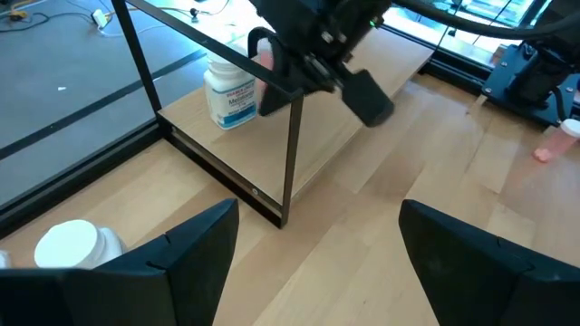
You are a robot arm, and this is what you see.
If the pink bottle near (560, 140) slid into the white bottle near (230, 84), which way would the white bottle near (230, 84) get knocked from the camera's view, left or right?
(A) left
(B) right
A
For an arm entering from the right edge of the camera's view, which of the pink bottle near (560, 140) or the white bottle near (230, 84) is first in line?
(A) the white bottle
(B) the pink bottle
B
